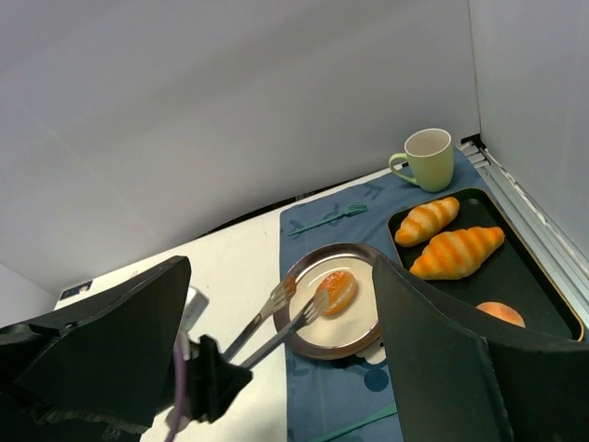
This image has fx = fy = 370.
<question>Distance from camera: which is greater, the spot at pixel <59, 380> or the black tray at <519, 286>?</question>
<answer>black tray at <519, 286></answer>
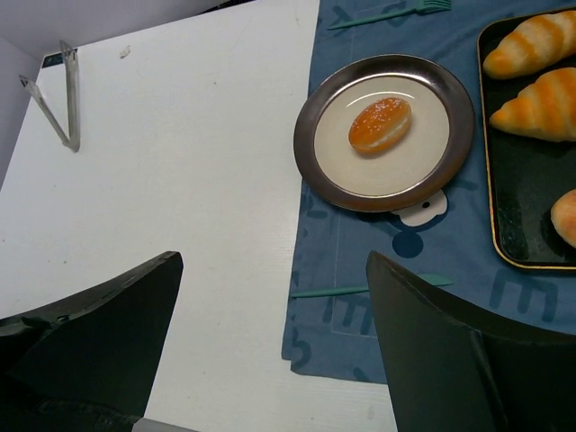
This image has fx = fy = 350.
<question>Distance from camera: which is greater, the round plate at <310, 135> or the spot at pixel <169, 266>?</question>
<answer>round plate at <310, 135></answer>
